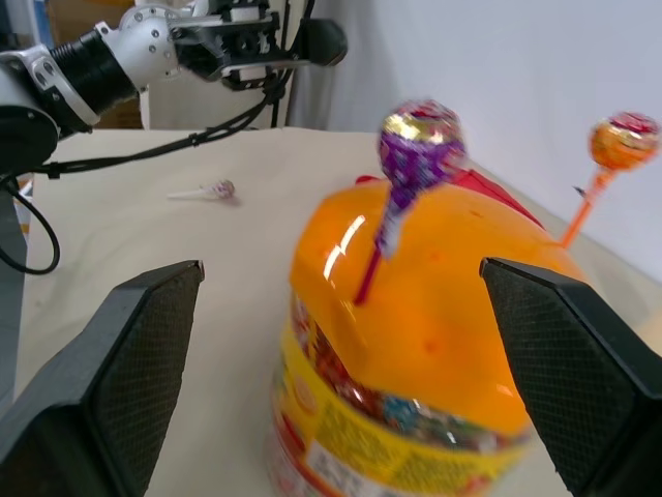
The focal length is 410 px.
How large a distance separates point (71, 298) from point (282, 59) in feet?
0.880

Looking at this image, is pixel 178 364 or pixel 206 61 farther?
pixel 206 61

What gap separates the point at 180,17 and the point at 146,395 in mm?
304

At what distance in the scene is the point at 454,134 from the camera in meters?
0.112

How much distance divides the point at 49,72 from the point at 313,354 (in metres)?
0.269

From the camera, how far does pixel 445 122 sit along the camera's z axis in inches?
4.42

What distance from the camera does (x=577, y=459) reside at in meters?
0.067

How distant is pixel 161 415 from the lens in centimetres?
7.5

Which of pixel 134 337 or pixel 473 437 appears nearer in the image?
pixel 134 337

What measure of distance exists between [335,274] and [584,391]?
9.9cm

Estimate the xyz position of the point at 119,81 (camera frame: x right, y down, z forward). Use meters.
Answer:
(-0.150, -0.120, 0.298)

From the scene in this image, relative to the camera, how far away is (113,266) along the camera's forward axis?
1.284 ft

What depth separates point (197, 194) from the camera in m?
0.501

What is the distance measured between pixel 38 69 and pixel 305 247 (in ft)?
0.806

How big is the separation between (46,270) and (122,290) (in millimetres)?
356

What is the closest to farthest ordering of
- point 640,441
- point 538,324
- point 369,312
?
1. point 640,441
2. point 538,324
3. point 369,312

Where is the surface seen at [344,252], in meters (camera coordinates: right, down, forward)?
(0.008, 0.003, 0.161)

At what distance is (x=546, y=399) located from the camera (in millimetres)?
75

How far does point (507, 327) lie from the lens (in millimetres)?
92

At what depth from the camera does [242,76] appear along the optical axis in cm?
31.1

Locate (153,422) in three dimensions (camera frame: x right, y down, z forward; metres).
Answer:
(-0.030, 0.031, 0.071)

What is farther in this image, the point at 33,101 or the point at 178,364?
the point at 33,101

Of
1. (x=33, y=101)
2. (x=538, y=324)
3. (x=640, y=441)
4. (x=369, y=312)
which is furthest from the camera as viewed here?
(x=33, y=101)
